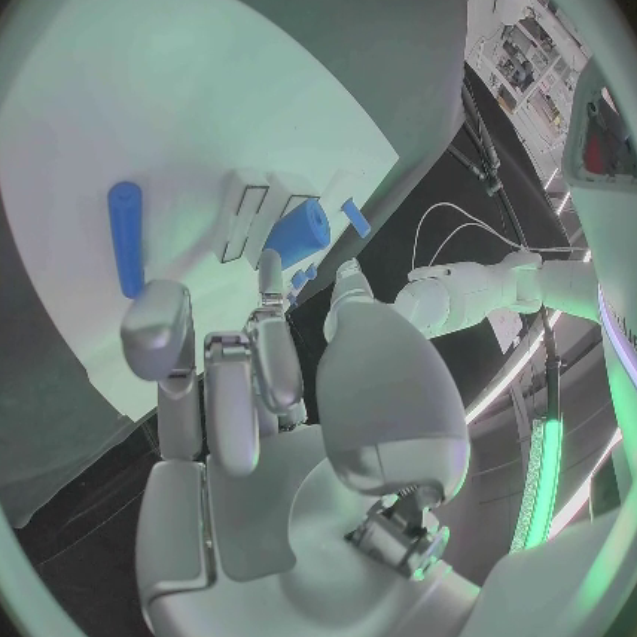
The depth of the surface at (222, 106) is 2.4 in.
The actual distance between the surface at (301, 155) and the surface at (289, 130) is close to 1.0 in.
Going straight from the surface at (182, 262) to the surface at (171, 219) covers 1.3 in.
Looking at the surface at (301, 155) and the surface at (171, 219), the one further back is the surface at (301, 155).
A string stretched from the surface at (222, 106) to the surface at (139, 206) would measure 2.0 in.
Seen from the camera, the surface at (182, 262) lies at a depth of 4.4 in.
